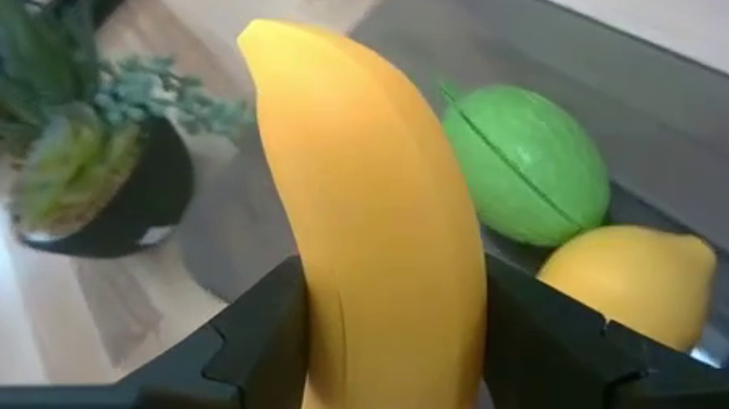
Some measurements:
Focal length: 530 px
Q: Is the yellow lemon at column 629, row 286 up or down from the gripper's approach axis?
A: In the end effector's frame, the vertical direction toward the yellow lemon at column 629, row 286 is down.
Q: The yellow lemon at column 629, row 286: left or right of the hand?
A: It's right for the yellow lemon at column 629, row 286.
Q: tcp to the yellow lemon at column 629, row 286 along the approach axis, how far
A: About 3.5 centimetres, forward only.
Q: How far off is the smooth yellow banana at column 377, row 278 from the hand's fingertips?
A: The fingertips are 2.6 centimetres from the smooth yellow banana at column 377, row 278.
